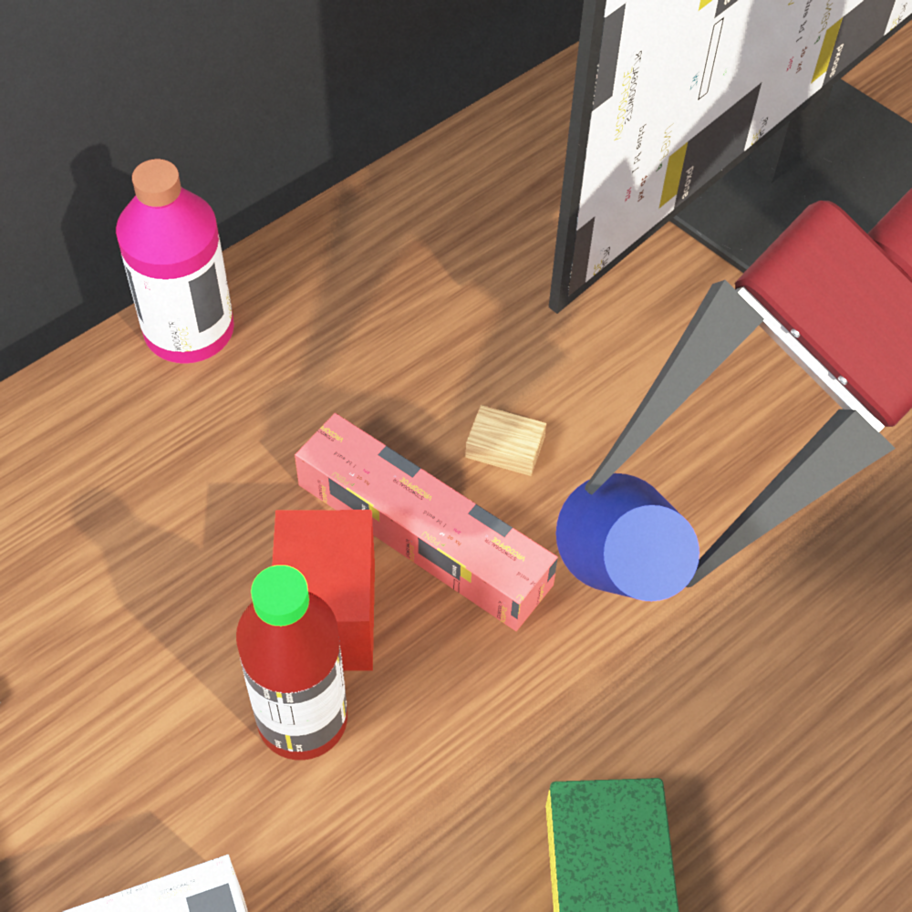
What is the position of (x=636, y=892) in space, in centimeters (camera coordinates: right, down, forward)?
(10.3, 25.0, 84.9)

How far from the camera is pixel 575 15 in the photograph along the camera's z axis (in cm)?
136.2

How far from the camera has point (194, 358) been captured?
108.5cm

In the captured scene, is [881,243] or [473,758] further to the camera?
[473,758]

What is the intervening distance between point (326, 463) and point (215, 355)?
155 mm

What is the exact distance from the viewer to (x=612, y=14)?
0.791 meters

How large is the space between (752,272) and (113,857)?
510 mm

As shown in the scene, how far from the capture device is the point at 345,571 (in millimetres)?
916

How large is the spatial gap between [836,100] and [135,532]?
67.6cm

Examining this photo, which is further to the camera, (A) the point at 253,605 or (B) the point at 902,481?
(B) the point at 902,481

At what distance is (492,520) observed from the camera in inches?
38.36

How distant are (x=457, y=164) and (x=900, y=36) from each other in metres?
0.417

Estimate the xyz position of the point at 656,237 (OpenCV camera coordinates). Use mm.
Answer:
(157, -171, 1162)

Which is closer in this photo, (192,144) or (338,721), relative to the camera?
(338,721)

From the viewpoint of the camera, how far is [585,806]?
87.5cm

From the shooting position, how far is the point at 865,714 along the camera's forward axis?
0.951m

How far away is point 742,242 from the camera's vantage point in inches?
45.19

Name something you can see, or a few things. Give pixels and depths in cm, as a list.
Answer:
- box [428,521]: 97.3 cm
